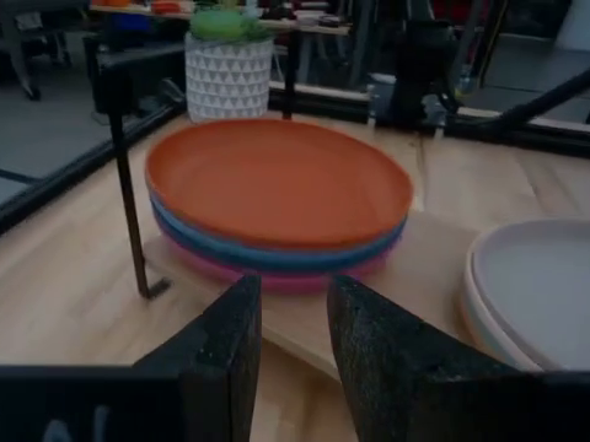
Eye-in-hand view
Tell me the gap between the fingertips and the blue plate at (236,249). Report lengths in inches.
approx. 5 in
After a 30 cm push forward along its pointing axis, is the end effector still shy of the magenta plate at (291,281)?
nope
